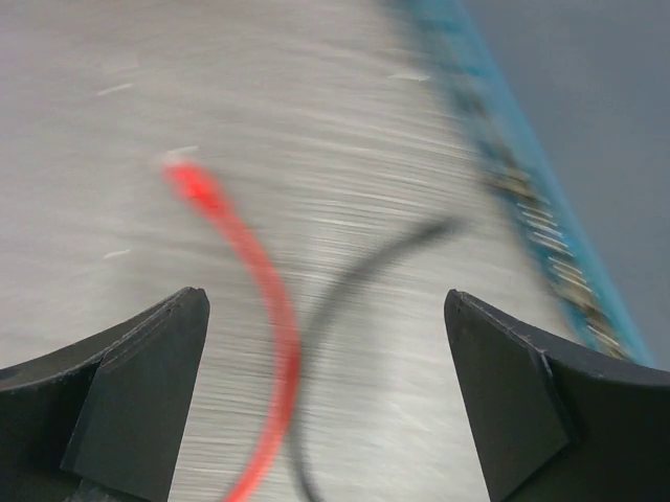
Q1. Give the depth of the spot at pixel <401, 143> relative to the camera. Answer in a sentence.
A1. Along the camera's viewing axis, the spot at pixel <401, 143> is 27.4 centimetres out.

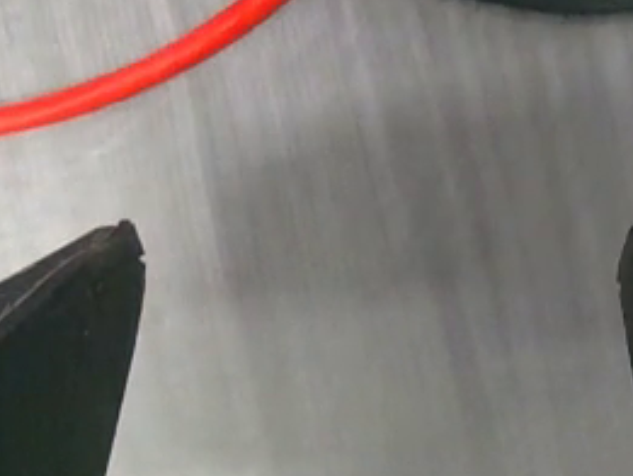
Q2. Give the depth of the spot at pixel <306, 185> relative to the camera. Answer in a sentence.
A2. Along the camera's viewing axis, the spot at pixel <306, 185> is 19.2 centimetres out.

